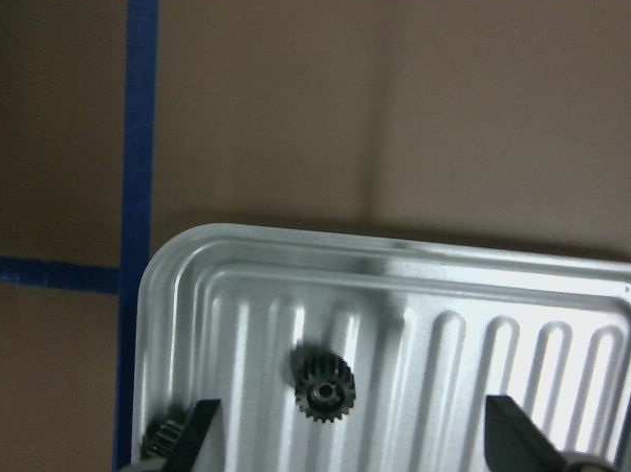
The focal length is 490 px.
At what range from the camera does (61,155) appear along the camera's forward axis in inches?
6.47

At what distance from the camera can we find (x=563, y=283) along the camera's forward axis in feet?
0.581

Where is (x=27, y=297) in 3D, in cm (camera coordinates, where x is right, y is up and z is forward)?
(-10.4, -2.2, 17.5)

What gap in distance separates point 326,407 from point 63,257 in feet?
0.353

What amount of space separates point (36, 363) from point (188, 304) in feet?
0.210

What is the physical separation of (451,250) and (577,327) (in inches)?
2.36

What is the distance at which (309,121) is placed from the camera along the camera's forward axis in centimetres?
16.5

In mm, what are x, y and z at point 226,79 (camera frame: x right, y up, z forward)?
(-29, 52, 161)

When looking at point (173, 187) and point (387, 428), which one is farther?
point (387, 428)

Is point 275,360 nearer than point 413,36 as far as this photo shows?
No

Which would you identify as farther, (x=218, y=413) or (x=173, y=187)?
(x=173, y=187)

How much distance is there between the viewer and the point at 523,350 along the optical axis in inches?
7.20

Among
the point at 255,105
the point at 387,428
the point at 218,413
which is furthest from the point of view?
the point at 387,428

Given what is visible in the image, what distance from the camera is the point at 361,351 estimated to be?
18.1 cm

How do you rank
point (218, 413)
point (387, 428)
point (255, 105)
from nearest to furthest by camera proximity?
point (218, 413), point (255, 105), point (387, 428)

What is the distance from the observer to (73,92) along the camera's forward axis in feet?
0.525

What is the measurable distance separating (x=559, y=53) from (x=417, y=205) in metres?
0.068

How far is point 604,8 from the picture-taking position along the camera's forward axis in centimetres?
16.0

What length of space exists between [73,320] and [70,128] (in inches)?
2.72

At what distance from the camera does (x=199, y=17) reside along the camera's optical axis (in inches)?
6.16

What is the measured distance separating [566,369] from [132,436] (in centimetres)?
16.3

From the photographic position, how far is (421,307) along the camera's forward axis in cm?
17.8

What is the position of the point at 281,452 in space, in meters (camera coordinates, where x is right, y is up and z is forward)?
(-0.013, -0.085, 0.189)
